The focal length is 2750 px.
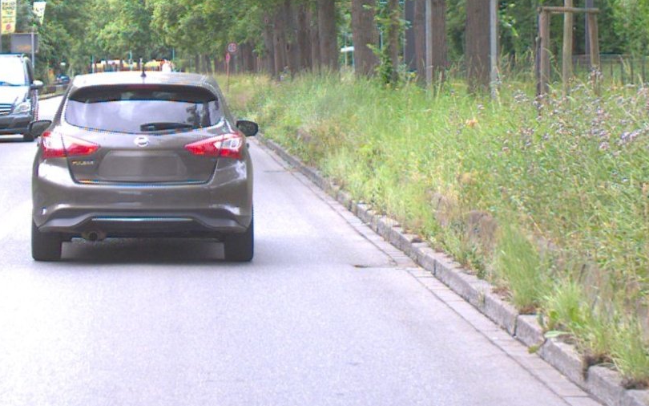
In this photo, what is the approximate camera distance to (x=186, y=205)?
20.6 metres

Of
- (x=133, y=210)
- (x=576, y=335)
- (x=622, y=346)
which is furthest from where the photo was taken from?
(x=133, y=210)

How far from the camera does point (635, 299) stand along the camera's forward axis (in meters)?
14.8

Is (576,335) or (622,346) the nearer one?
(622,346)

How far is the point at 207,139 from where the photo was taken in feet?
68.0

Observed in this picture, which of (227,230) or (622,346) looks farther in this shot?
(227,230)

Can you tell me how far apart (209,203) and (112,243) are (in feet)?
2.75

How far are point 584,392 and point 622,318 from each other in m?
0.41

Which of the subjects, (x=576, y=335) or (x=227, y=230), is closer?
(x=576, y=335)

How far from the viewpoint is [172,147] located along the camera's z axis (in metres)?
20.8

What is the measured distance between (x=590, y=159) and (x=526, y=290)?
45.0 inches

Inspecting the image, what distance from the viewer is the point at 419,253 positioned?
903 inches

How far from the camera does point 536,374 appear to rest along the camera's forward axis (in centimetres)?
1418

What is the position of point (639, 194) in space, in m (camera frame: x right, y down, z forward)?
(1.75, -0.05, 15.36)

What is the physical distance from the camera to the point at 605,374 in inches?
517

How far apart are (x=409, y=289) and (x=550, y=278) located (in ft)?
11.3

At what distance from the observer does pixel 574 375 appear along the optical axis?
14.1m

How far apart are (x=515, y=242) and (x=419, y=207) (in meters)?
6.80

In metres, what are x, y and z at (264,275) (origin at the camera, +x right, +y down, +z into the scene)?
(-0.45, 0.53, 20.34)

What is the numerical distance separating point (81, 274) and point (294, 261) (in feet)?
7.38

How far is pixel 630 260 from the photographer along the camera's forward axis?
595 inches

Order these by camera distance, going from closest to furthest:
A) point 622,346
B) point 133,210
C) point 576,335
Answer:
point 622,346 → point 576,335 → point 133,210

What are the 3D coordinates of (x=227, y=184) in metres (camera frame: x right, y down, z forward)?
(-0.73, -0.14, 20.70)
